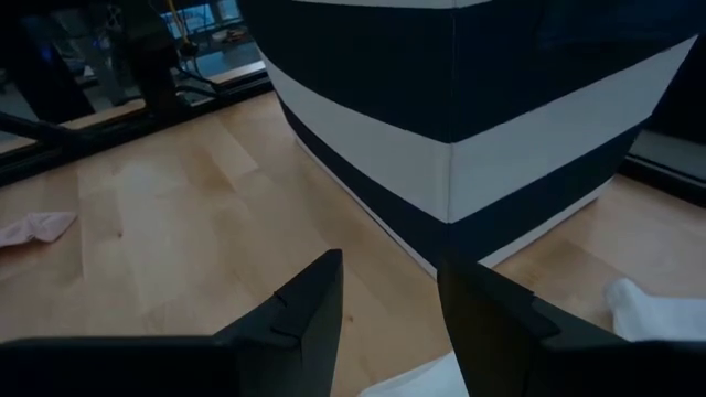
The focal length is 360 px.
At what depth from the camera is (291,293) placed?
7.5 cm

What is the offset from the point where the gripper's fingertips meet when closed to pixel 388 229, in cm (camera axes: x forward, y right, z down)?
(23.5, 1.6, 1.0)

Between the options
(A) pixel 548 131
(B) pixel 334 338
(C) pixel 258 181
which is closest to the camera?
(B) pixel 334 338

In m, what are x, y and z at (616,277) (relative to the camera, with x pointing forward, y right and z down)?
(0.288, 0.205, 0.062)

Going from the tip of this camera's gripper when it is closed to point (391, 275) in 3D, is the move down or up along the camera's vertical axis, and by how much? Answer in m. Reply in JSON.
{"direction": "down", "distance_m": 0.047}

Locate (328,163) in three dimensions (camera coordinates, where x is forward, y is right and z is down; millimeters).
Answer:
(401, -36, -40)

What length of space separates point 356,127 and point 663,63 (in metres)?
0.222

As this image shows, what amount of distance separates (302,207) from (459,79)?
0.883ft

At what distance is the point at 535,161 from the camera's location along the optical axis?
0.240 m

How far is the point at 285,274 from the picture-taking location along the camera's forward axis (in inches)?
12.93

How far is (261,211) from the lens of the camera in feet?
1.323

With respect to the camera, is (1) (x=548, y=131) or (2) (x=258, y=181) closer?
(1) (x=548, y=131)

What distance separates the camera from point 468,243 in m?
0.258

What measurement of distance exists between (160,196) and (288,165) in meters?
0.162

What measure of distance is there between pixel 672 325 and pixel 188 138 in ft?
1.989

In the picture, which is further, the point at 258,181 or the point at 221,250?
the point at 258,181

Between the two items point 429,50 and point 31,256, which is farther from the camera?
point 31,256

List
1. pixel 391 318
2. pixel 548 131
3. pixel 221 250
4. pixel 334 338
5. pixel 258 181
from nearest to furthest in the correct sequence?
pixel 334 338 → pixel 548 131 → pixel 391 318 → pixel 221 250 → pixel 258 181

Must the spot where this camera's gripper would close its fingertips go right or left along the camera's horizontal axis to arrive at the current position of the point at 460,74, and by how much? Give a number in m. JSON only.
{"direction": "right", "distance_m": 0.033}

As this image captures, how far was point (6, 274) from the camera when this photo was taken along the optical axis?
36.9cm

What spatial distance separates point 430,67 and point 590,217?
0.270 meters

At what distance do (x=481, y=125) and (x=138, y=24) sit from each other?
0.539 m

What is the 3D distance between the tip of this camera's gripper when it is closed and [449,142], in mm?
96

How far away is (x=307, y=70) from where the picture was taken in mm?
285

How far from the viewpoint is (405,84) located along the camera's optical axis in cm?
18.6

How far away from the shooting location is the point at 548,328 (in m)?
0.061

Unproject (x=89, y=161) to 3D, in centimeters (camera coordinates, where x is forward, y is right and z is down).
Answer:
(54.2, -41.0, -5.8)
